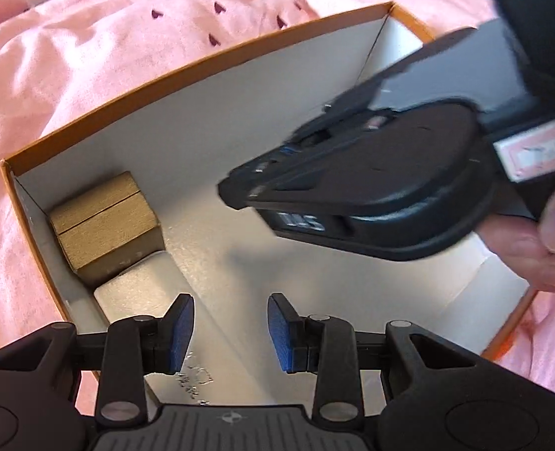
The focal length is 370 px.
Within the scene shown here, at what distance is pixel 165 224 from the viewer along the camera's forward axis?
26.4 centimetres

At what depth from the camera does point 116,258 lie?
20.3cm

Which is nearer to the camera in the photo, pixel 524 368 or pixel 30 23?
pixel 524 368

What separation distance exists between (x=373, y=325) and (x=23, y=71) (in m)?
0.366

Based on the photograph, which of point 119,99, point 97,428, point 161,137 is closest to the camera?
point 97,428

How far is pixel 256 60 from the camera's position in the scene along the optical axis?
0.701ft

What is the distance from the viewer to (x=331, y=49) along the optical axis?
10.09 inches

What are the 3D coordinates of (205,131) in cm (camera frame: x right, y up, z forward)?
(-4.9, 6.5, 24.7)

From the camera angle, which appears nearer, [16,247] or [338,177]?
[338,177]

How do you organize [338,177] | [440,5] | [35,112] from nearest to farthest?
[338,177] → [35,112] → [440,5]

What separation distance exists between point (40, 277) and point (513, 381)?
26.2 cm

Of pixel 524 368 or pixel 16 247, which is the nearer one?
pixel 16 247

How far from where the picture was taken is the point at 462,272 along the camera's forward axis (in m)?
0.296

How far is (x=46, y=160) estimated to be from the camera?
163 millimetres

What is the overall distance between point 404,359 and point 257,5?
33.9cm

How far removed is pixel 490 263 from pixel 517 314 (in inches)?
4.82

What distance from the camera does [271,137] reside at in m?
0.309

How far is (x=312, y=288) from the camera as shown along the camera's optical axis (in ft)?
0.886

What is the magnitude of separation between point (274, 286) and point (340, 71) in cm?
18.5

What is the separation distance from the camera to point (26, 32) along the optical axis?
27.9cm

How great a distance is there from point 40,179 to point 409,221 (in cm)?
18.1

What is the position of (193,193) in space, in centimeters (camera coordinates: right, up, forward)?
(-6.4, 2.4, 27.7)

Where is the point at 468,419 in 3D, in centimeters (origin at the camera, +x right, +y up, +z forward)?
(3.7, -3.6, 5.7)
